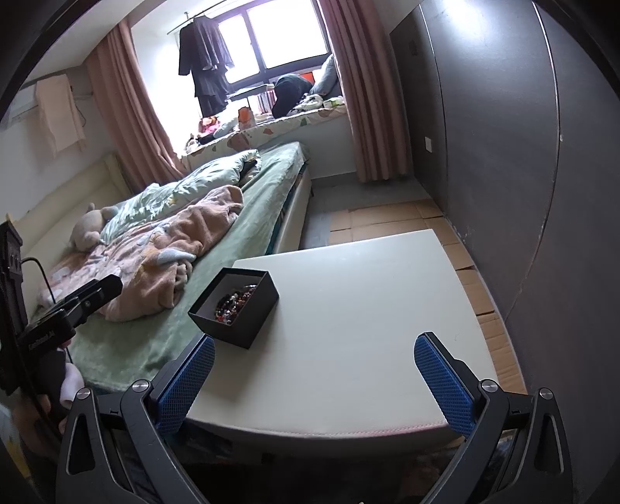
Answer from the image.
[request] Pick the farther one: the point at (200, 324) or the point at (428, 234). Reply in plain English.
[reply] As for the point at (200, 324) and the point at (428, 234), the farther away is the point at (428, 234).
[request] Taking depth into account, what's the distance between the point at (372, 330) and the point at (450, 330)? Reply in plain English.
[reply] Going straight from the point at (372, 330) to the point at (450, 330) covers 4.3 inches.
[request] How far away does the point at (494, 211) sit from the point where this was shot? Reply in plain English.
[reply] The distance from the camera to the point at (494, 211) comes out to 25.4 inches.
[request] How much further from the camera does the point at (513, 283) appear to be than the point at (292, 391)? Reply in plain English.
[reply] Depth-wise, the point at (513, 283) exceeds the point at (292, 391) by 12.0 inches.
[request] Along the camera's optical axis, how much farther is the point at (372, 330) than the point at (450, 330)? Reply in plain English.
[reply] The additional distance from the camera to the point at (372, 330), beyond the point at (450, 330), is 1.7 inches.
